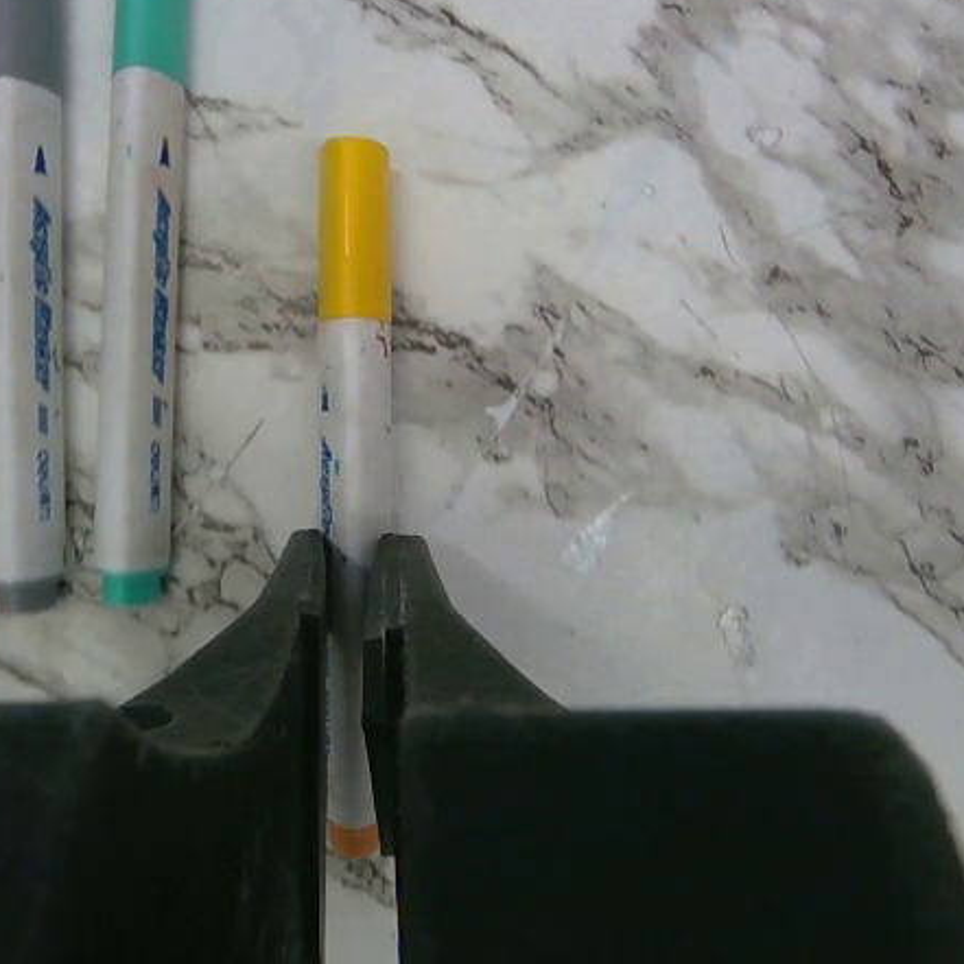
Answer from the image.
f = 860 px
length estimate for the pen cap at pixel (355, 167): 3.0 centimetres.
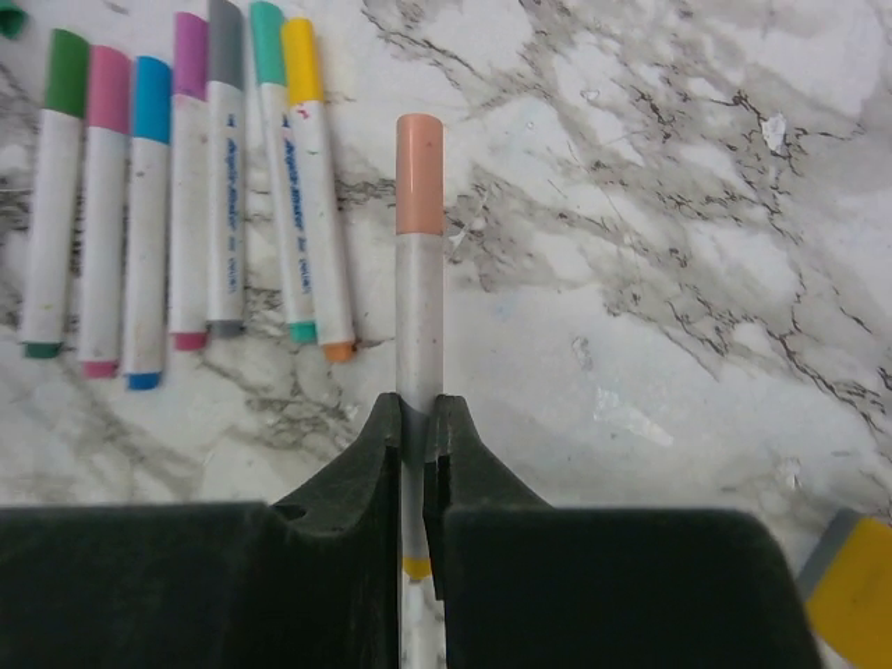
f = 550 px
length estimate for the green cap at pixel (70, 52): 3.0 centimetres.
